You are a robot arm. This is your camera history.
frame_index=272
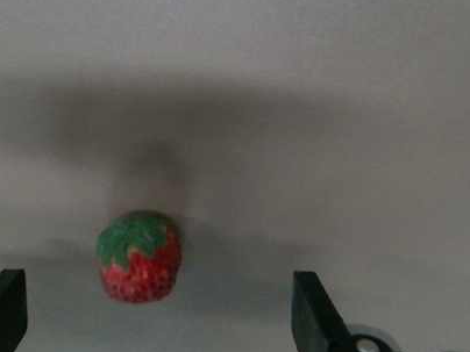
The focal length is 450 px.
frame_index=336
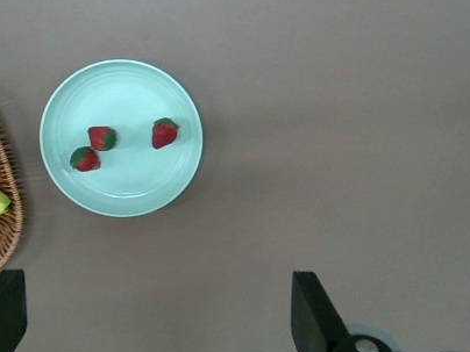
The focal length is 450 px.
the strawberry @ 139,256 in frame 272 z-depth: 0.157 meters
